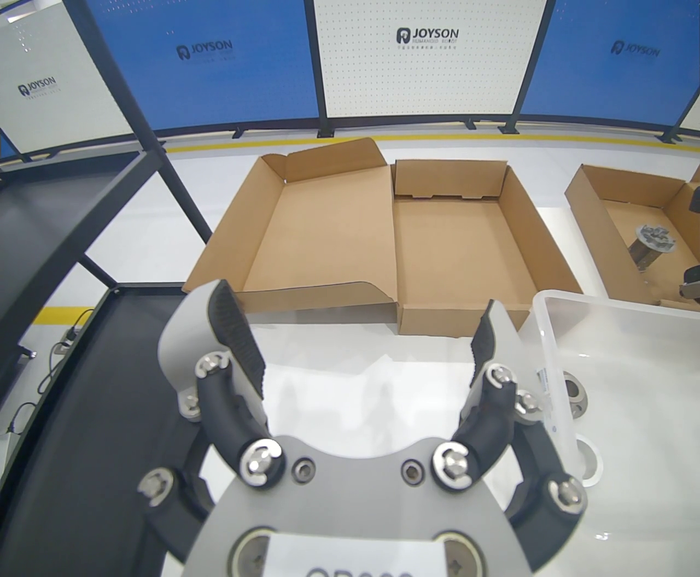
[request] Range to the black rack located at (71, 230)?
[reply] 29 centimetres.
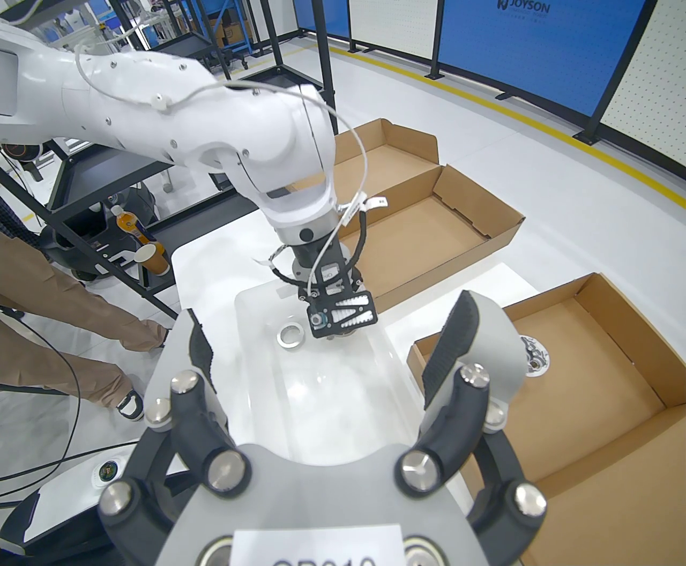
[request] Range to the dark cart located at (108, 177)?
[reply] 64 centimetres.
